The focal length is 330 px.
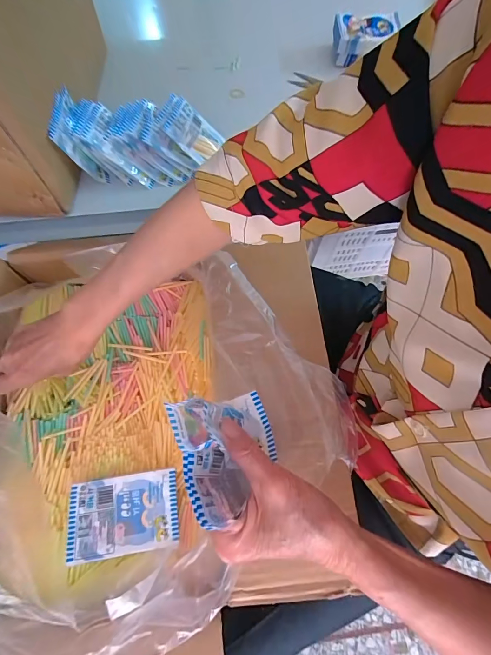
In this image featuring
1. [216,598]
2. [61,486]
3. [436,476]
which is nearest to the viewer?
[436,476]

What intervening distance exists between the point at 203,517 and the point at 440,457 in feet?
0.588

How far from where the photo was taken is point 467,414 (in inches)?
8.50

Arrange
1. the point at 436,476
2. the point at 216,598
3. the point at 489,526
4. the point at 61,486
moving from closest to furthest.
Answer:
the point at 489,526, the point at 436,476, the point at 216,598, the point at 61,486

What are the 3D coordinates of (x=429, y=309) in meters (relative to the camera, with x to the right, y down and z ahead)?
(0.136, -0.014, 0.241)

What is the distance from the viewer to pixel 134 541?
12.57 inches

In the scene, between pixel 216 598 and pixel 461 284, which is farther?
pixel 216 598

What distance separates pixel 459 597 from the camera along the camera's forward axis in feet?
0.755

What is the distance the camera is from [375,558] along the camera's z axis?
223mm

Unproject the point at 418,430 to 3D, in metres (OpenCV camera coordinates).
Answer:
(0.137, 0.081, 0.259)

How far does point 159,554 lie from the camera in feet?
1.020

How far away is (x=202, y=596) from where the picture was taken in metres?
0.276

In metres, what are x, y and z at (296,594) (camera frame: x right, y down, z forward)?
(0.045, 0.238, 0.291)

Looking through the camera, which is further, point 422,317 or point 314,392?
point 314,392

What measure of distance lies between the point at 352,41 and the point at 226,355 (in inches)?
23.97

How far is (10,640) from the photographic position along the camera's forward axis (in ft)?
0.805

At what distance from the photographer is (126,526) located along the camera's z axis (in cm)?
32.5

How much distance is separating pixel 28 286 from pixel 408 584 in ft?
1.701

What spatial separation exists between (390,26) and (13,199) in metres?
0.683

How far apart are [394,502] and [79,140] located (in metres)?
0.590

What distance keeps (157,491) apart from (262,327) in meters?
0.205

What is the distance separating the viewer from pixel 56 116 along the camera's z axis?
39.6 cm

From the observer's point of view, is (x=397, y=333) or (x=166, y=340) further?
(x=166, y=340)
